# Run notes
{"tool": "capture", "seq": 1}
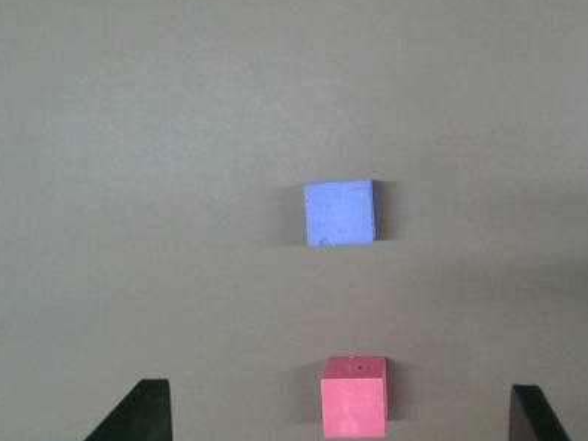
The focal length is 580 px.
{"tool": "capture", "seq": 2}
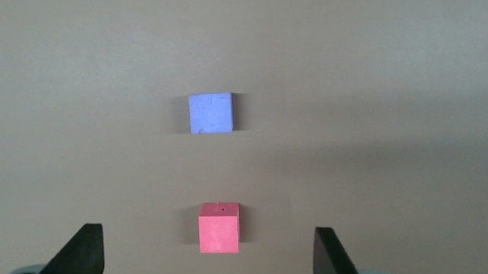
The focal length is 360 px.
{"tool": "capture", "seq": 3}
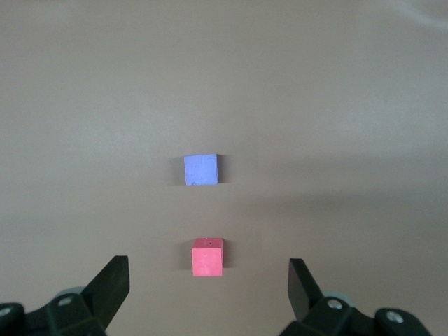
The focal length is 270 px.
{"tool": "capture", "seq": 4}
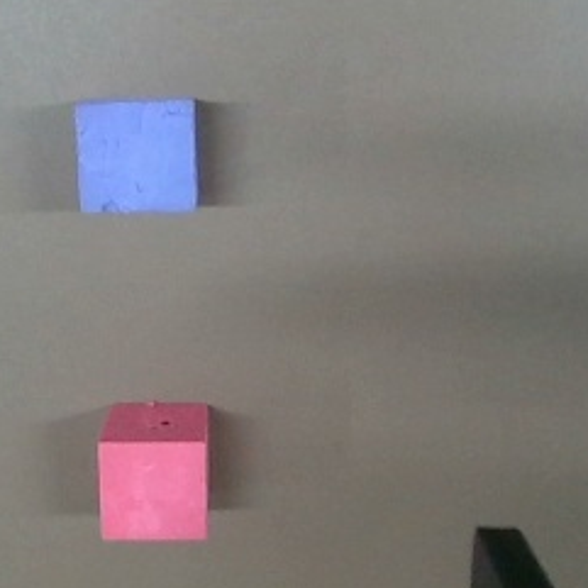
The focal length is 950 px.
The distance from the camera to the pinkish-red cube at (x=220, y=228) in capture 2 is 54.7 centimeters.
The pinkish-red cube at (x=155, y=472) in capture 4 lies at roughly 52.6 centimeters from the camera.
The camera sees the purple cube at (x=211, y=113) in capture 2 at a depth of 53.0 centimeters.
